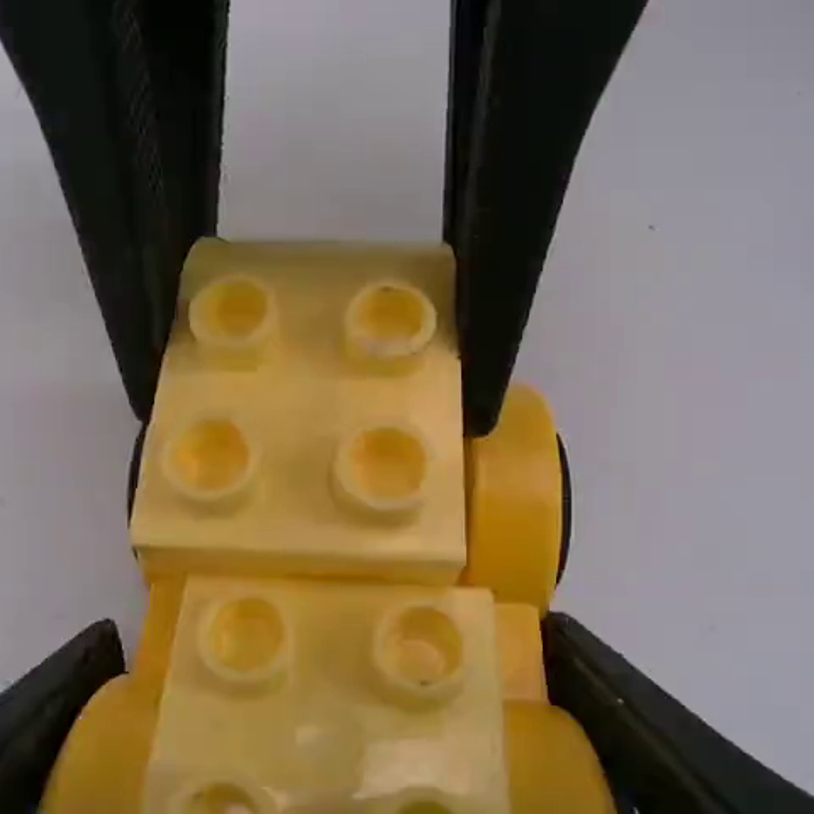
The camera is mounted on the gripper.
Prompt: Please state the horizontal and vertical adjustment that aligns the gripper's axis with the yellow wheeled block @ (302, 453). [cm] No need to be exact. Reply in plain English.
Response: Needs 0 cm left and 4 cm up to point at the yellow wheeled block @ (302, 453).

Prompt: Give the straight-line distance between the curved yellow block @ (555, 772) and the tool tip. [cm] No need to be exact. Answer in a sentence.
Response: I estimate 4 cm.

